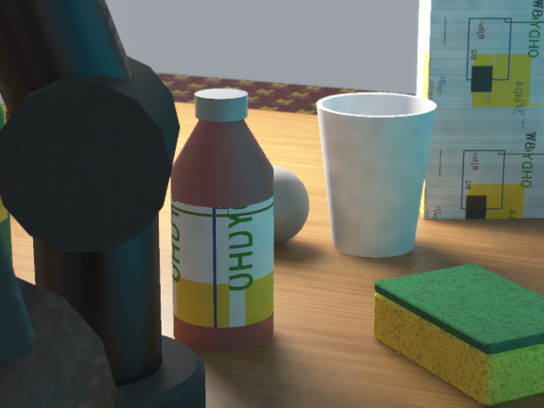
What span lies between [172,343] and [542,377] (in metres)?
0.20

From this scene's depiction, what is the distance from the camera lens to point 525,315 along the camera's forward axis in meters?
0.72

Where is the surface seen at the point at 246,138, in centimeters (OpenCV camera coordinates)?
(-1.5, -3.7, 74.6)

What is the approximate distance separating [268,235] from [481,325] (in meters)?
0.14

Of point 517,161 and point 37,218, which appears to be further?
point 517,161

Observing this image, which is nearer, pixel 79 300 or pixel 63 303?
pixel 63 303

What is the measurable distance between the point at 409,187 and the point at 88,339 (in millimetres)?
477

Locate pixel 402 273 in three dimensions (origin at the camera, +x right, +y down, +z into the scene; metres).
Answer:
(0.088, 0.047, 0.895)

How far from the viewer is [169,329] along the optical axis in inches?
31.31

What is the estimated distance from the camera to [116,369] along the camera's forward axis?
0.63 meters

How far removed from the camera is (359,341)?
30.59 inches

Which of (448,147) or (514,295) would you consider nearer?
(514,295)

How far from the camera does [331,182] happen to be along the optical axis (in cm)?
92.6

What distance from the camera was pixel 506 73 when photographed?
98.7 cm

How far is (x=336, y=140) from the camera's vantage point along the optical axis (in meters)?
0.91

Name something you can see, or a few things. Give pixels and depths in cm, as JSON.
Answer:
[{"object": "sponge", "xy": [466, 330], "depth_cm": 69.7}]

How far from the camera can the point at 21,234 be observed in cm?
98.1

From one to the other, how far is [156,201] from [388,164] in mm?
341
